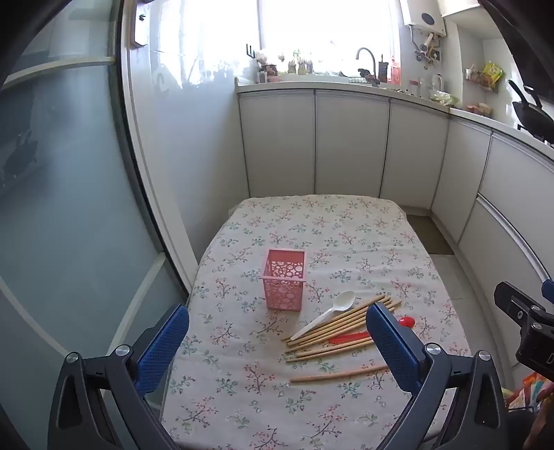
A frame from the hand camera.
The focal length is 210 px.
Operator: Let me know the depth of the spot at [136, 188]. Give it in inches.
Robot: 11.3 in
Operator: Any idea how far the spot at [136, 188] is from the spot at [290, 132]? Give it in inches.
Robot: 37.6 in
Operator: the depth at the spot at [169, 187]? Give it in inches.
Robot: 14.2 in
Operator: Quick one: the spot at [409, 300] or the spot at [399, 405], which is farther out from the camera?
Robot: The spot at [409, 300]
Operator: Depth of the spot at [239, 311] from the viewer? Give it in inches.
Robot: 16.3 in
Operator: What distance separates the spot at [290, 132] from the camera? Give it in inches.
Robot: 40.9 in
Operator: Can you tell how far the spot at [291, 131] is from the camera? Give it in inches.
Robot: 40.9 in
Operator: How much is the distance from the spot at [239, 311] to the spot at [409, 300]? Give it in inches.
Robot: 14.6 in
